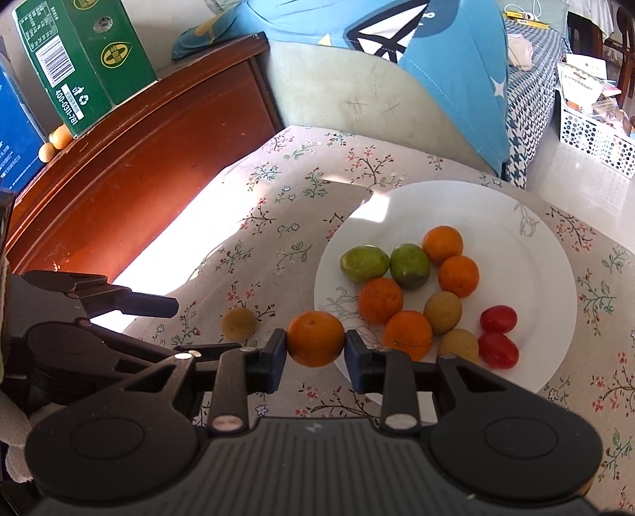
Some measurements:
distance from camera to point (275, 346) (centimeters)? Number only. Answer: 11.2
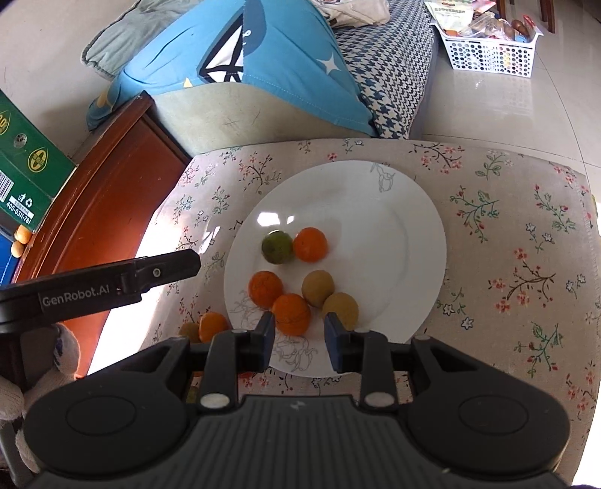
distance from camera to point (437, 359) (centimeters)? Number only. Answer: 7.5
